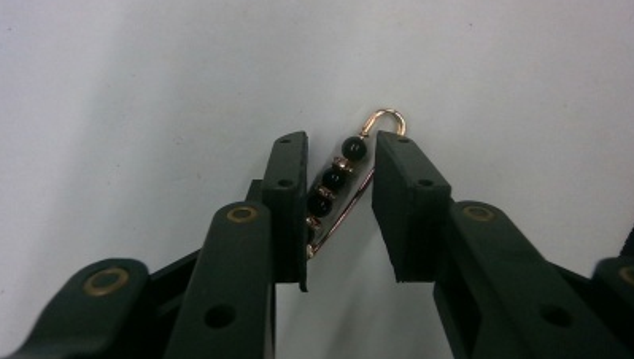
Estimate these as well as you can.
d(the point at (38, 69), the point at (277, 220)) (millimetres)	101
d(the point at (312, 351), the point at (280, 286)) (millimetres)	25
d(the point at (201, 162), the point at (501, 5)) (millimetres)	109
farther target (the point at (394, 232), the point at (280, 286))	point at (280, 286)
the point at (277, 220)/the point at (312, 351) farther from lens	point at (312, 351)
